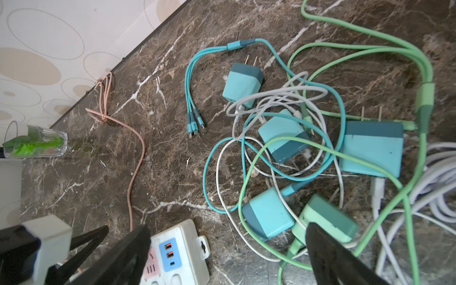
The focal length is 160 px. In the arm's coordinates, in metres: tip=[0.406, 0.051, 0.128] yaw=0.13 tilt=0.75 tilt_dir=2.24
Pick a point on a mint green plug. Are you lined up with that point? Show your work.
Mint green plug: at (325, 216)
Spot straight below the gripper: (263, 204)
Error right in the picture ~ 0.058 m
Error up in the picture ~ -0.006 m
Picture right, in the arm's axes = (cos(yaw), sin(yaw)) = (cos(0.13), sin(0.13)) = (0.992, 0.130)
Picture up, in the arm's axes = (-sin(yaw), cos(yaw)) = (-0.130, 0.992)
Move = error right * picture right + error up * picture up = 0.058 * (0.992, 0.130) + (-0.006) * (-0.130, 0.992) = (0.058, 0.002) m
New position = tip + move = (0.406, 0.051) + (0.058, 0.002) = (0.464, 0.053) m
Distance to move = sqrt(0.058**2 + 0.002**2) = 0.058 m
Lined up (within 0.02 m)? 0.058 >= 0.02, so no
